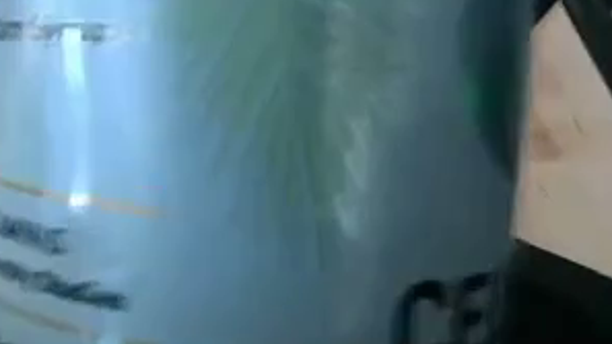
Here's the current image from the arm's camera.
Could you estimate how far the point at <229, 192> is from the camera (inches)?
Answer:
About 1.9 inches.
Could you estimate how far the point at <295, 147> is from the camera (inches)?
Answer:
About 1.9 inches.
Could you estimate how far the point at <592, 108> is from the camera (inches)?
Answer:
About 12.9 inches.
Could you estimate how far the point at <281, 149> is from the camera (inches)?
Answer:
About 1.9 inches.
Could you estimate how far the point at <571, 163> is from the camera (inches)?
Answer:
About 12.2 inches.
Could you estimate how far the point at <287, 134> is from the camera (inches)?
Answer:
About 1.9 inches.
